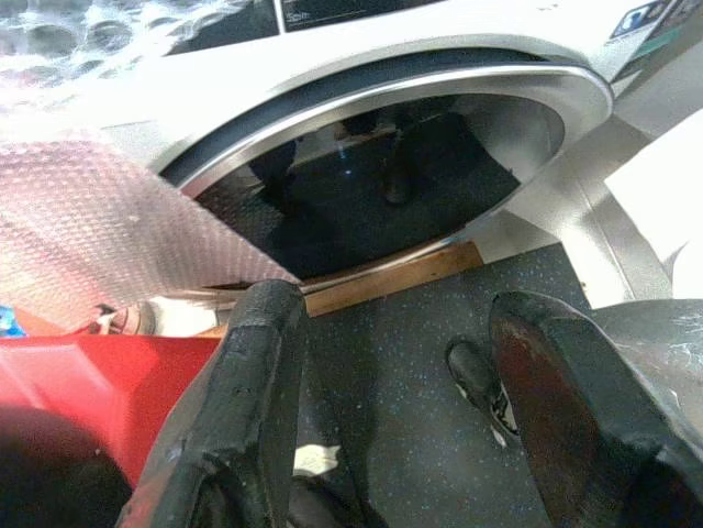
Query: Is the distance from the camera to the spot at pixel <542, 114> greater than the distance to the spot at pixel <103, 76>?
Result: Yes
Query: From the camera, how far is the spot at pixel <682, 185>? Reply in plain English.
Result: About 421 mm.
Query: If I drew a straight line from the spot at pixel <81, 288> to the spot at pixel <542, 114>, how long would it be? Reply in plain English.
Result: It comes to 415 mm.
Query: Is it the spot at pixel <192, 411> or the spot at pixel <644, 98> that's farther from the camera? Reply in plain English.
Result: I think the spot at pixel <644, 98>.
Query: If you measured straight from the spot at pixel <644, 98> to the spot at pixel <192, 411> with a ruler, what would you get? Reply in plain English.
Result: Straight line: 550 mm.
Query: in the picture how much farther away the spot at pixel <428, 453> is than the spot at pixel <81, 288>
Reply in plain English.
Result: That's about 323 mm.
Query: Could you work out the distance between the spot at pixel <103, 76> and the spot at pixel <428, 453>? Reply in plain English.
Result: It's about 665 mm.
